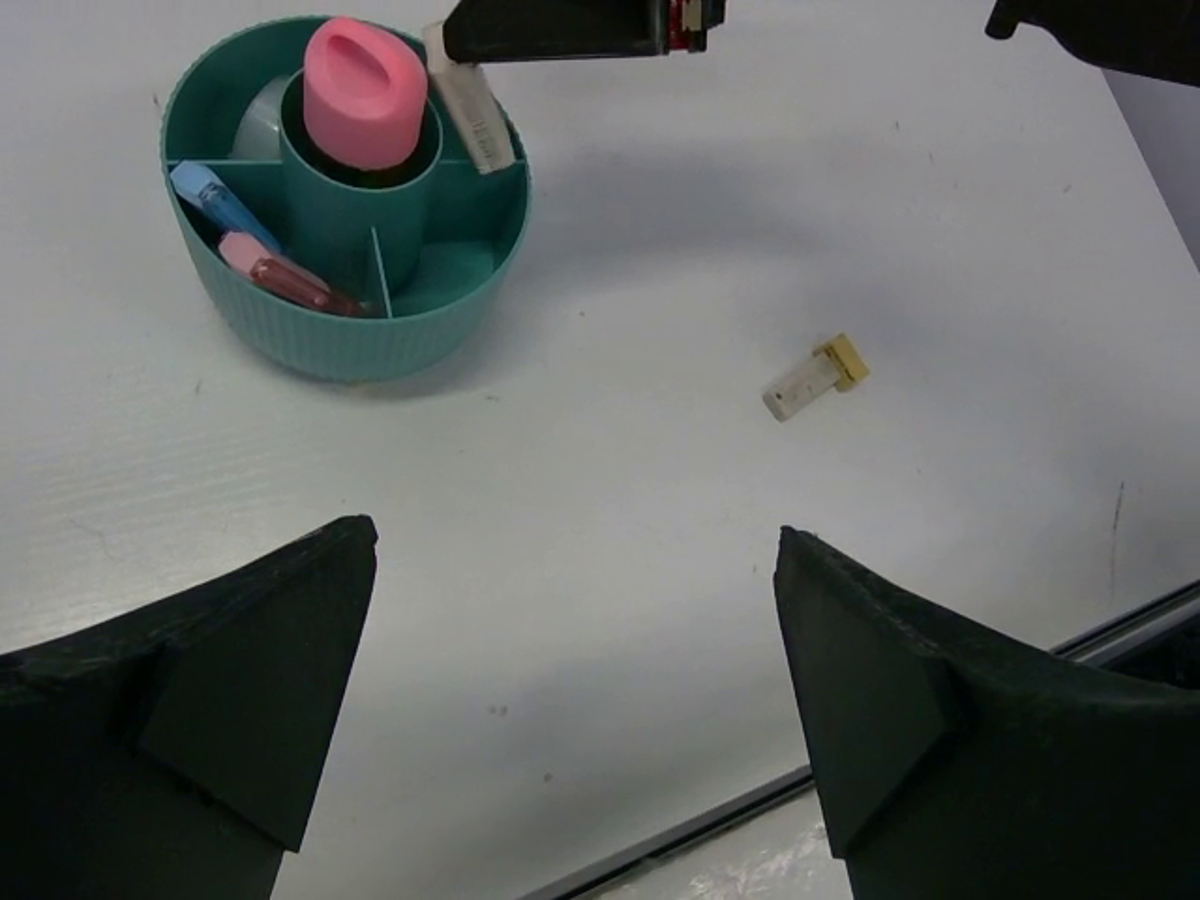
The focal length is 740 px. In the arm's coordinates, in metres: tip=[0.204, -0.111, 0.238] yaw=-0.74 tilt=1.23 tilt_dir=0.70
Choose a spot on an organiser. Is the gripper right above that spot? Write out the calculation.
Organiser: pixel (375, 347)
Spot straight below the gripper: (427, 632)
Gap right in the image ≈ -0.040 m
Gap up in the image ≈ 0.110 m
Image right, in the arm's axes = (cos(yaw), sin(yaw)) = (cos(-0.74), sin(-0.74)) = (0.738, -0.674)
Image up, in the arm's axes = (-sin(yaw), cos(yaw)) = (0.674, 0.738)
Move = gap right * image right + gap up * image up = -0.040 * (0.738, -0.674) + 0.110 * (0.674, 0.738) = (0.045, 0.108) m
Target = tip + move = (0.204, -0.111) + (0.045, 0.108) = (0.249, -0.003) m
Distance to move = sqrt(0.045^2 + 0.108^2) = 0.117 m
Lined up (within 0.02 m)? 0.117 >= 0.02, so no
